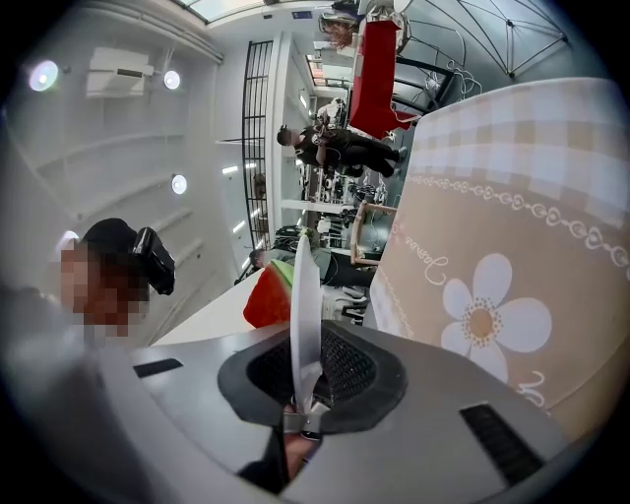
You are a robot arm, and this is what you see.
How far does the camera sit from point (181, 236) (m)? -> 4.57
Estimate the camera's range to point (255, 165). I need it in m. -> 4.45
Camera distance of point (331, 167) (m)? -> 1.63
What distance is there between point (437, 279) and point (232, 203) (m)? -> 8.01
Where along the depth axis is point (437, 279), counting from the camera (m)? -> 0.23
